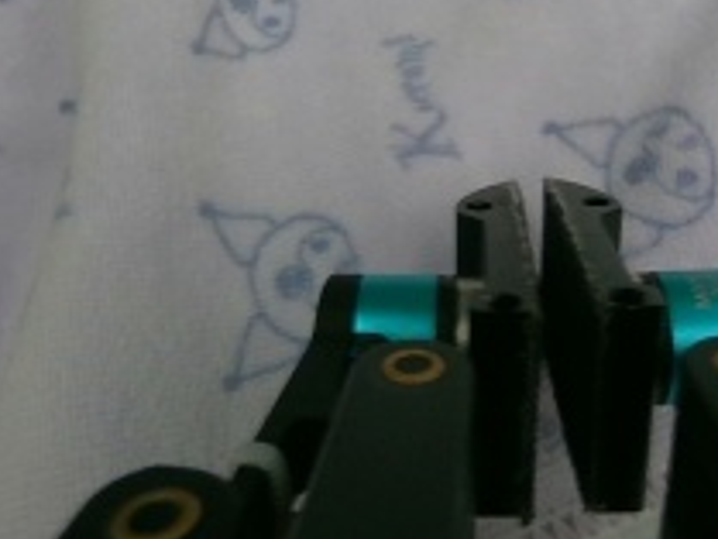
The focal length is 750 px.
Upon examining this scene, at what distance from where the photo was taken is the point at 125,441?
0.438 ft

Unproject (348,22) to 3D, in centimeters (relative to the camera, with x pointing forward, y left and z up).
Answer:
(17.1, 0.2, 5.7)

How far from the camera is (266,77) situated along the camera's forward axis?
0.167 metres

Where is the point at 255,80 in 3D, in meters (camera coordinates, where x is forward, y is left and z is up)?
(0.166, 0.022, 0.042)

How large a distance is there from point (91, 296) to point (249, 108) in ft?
0.170

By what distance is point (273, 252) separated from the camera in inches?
5.99

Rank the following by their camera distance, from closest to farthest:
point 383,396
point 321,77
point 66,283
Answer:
1. point 383,396
2. point 66,283
3. point 321,77

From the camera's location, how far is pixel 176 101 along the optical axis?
165 millimetres

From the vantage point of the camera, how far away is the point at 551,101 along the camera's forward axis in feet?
0.529

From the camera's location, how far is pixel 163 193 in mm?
154

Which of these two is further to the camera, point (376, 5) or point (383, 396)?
point (376, 5)

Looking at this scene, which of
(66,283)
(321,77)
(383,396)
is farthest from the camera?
(321,77)

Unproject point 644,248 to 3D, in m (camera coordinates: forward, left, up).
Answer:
(0.155, -0.062, 0.004)

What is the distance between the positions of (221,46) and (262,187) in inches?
1.43

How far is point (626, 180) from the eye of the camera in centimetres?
15.7

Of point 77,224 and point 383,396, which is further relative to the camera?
point 77,224

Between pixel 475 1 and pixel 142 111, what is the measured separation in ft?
0.258

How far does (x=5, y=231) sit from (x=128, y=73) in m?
0.043

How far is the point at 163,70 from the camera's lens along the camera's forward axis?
167 millimetres

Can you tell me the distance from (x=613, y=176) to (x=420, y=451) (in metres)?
0.114

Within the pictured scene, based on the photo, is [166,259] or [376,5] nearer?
[166,259]

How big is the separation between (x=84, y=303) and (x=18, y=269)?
0.106ft

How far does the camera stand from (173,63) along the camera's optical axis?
0.549 feet
